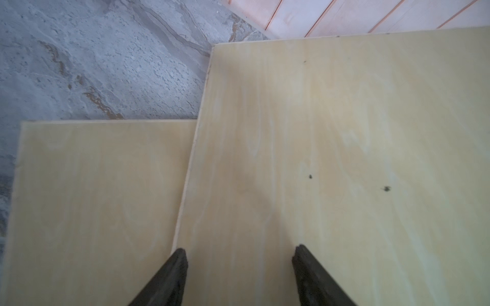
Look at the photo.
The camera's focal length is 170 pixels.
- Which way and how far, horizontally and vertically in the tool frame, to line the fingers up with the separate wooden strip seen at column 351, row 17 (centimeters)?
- Shift 15.8 cm to the right and 14.4 cm up.
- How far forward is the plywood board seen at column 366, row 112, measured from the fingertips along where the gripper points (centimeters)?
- Approximately 6.7 cm.
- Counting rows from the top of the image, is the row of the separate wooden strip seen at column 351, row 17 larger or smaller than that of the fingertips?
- The row number is smaller for the separate wooden strip seen at column 351, row 17.
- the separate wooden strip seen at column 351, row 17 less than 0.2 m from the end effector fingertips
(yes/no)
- no
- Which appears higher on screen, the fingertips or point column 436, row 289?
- In the picture, the fingertips appear higher than point column 436, row 289.
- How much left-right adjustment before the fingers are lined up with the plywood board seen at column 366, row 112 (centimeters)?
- Maybe 9.5 cm to the right.
